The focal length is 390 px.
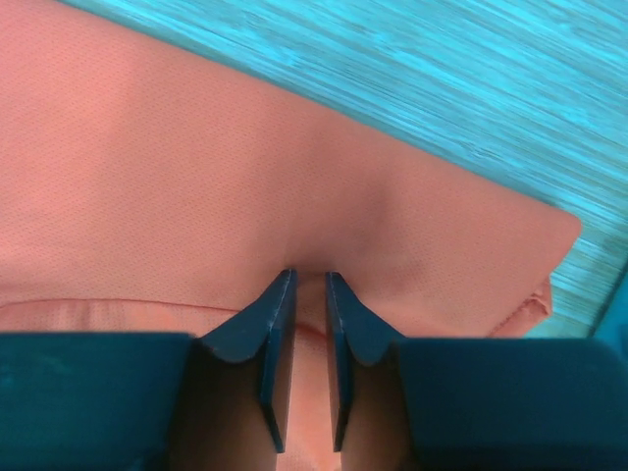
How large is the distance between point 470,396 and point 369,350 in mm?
45

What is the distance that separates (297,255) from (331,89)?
0.06 metres

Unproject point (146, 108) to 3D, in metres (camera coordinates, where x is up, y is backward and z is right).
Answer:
(0.045, -0.136, -0.060)

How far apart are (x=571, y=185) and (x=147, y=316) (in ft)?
0.58

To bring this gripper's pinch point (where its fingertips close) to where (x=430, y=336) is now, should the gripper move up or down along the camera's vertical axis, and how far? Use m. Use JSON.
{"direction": "down", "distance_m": 0.025}

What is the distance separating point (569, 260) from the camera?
161 mm

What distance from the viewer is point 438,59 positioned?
14.3 centimetres

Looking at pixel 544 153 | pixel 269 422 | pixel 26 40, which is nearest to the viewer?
pixel 269 422

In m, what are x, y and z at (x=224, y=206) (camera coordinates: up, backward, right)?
(0.011, -0.144, -0.034)

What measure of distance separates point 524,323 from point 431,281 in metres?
0.04

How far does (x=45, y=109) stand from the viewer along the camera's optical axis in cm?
13.4

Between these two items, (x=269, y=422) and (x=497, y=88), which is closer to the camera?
(x=269, y=422)

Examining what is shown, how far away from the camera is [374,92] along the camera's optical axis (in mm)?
143

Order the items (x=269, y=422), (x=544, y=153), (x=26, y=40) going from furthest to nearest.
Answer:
(x=544, y=153), (x=26, y=40), (x=269, y=422)

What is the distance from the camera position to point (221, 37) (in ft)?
0.45

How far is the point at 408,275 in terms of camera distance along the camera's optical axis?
5.99 inches

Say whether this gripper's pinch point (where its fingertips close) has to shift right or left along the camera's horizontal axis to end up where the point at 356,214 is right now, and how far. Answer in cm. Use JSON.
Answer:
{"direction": "right", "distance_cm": 1.9}

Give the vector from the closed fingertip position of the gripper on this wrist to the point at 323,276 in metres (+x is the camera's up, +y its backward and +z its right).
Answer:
(0.002, -0.003, 0.006)

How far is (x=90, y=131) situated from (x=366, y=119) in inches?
3.95

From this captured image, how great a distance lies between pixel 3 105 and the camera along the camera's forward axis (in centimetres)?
13.2

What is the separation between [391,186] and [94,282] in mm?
119

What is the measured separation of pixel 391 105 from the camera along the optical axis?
0.14 meters

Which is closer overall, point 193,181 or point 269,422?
point 269,422

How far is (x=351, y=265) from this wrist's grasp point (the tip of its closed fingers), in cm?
1.8

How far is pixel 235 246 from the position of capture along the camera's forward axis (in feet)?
0.48

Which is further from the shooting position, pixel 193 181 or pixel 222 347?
pixel 193 181

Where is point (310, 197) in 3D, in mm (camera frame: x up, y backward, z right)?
(14, -146, -2)
